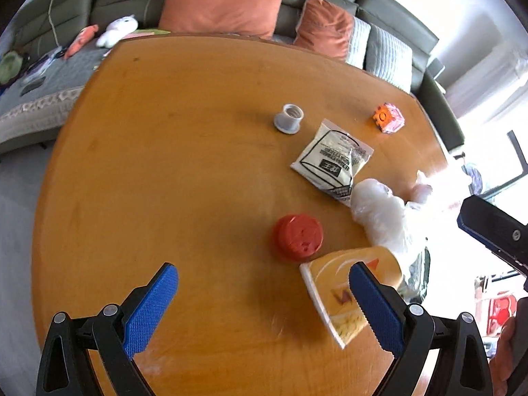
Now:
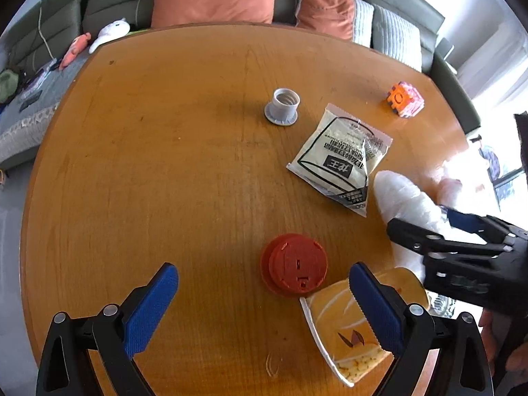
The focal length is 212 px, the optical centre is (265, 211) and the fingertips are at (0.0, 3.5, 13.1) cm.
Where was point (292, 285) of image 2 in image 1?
[297, 248]
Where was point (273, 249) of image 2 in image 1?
[283, 222]
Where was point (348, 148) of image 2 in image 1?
[338, 154]
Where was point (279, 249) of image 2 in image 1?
[287, 222]
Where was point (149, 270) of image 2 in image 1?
[176, 241]
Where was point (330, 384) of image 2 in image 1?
[326, 344]
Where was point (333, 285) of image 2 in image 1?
[326, 255]
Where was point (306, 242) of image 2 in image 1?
[307, 219]
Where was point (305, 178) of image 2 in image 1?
[305, 175]
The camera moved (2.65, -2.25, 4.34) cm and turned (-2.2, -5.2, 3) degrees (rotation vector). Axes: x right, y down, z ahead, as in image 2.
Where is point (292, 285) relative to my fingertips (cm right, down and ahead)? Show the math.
Same point in image 1: (297, 248)
Lens distortion: small
Without the rotation = (297, 248) rotated by (2.2, 5.2, -3) degrees = (318, 238)
Parallax in y = 238 - 285 = -47 px
Pixels from centre = 238 - 211 = 27 px
Depth = (focal length * move down - pixels from centre * move ahead) / parallax = (212 * (-2.25) - 27 * 4.34) / (-47) = (-477 - 117.18) / (-47) = -594.18 / (-47) = 12.6 cm
Right of the camera ≈ 1.7 cm
Down from the camera ≈ 4.6 cm
Offset = (right, down, depth) - fingertips = (1.7, 4.6, 12.6) - (0.0, 3.5, 13.1) = (1.7, 1.1, -0.5) cm
If I closed now, would that point be between the fingertips? yes
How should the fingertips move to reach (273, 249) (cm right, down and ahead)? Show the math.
Same point in image 1: (283, 222)
Lens distortion: small
Without the rotation = (283, 222) rotated by (2.2, 5.2, -3) degrees = (303, 212)
Parallax in y = 212 - 249 = -37 px
Pixels from centre = 212 - 211 = 1 px
Depth = (focal length * move down - pixels from centre * move ahead) / parallax = (212 * (-2.25) - 1 * 4.34) / (-37) = (-477 - 4.34) / (-37) = -481.34 / (-37) = 13.0 cm
Right of the camera = (x - centre x) * depth / focal length = (273 - 265) * 13.0 / 212 = 0.5 cm
Down from the camera = (y - centre y) * depth / focal length = (249 - 211) * 13.0 / 212 = 2.3 cm
Offset = (right, down, depth) - fingertips = (0.5, 2.3, 13.0) - (0.0, 3.5, 13.1) = (0.5, -1.2, -0.1) cm
If I closed now, would that point be between the fingertips? maybe
